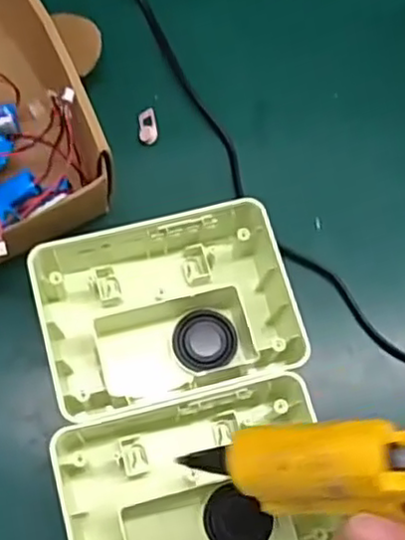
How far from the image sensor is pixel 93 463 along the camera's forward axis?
387 millimetres

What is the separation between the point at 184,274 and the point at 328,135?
14.7cm

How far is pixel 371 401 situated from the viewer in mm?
418

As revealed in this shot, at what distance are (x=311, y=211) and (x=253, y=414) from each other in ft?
0.480

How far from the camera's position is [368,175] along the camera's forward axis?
0.473m

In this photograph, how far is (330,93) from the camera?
491mm

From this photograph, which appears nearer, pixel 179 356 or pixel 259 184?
pixel 179 356

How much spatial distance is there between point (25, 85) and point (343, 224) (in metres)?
0.233

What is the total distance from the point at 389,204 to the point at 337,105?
0.262 feet

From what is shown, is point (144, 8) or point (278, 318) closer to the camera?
point (278, 318)

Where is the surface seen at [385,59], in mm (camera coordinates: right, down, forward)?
(132, -152, 504)

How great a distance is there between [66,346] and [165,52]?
222 millimetres

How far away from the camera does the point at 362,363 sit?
42.5cm

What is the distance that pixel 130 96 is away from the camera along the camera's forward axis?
47.2 centimetres

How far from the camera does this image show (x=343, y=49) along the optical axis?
1.659ft

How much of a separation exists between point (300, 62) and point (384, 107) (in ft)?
0.227

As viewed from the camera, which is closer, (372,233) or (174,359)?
(174,359)

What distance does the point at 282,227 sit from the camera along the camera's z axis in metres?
0.449

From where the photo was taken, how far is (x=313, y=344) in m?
0.426

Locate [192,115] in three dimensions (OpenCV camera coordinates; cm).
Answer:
(-0.7, -10.5, 46.8)

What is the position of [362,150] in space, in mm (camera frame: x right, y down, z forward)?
(111, -82, 479)
